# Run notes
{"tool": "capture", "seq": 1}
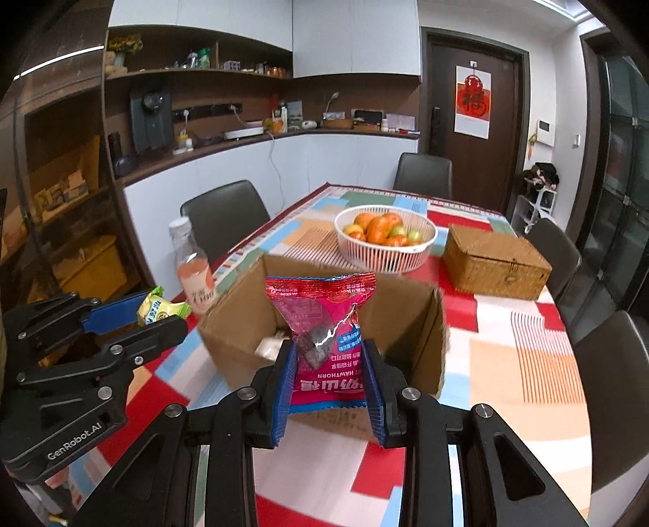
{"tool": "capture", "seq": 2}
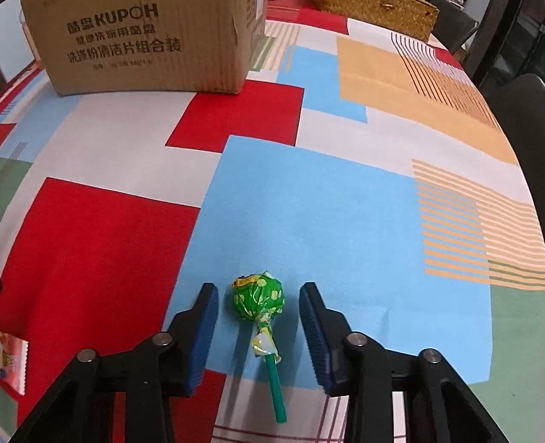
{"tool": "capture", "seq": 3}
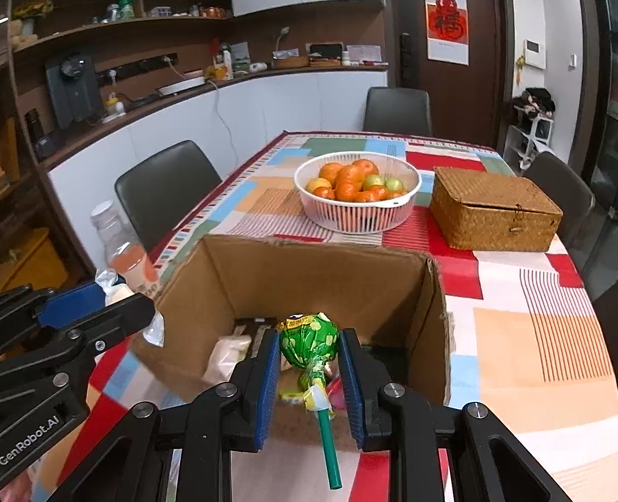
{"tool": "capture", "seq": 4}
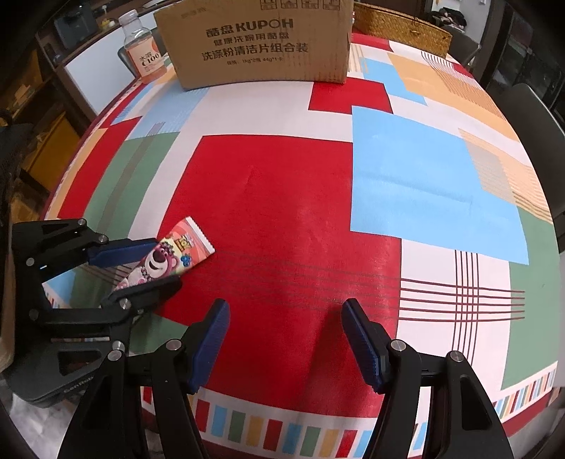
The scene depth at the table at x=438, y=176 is 16.0 centimetres.
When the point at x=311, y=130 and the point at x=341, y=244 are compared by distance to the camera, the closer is the point at x=341, y=244.
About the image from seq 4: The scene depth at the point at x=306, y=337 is 12.4 centimetres.
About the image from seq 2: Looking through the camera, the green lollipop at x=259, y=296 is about 11.4 centimetres away.
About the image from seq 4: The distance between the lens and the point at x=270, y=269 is 14.2 centimetres.
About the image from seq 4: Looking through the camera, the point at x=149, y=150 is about 20.1 centimetres away.
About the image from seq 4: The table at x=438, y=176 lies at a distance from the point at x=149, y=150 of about 30.7 centimetres.
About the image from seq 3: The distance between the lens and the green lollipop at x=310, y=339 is 10.5 centimetres.
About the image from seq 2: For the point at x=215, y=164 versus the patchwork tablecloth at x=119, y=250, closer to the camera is the patchwork tablecloth at x=119, y=250.
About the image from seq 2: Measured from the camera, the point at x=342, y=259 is 14.9 centimetres away.
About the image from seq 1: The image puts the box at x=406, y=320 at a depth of 30.8 centimetres.
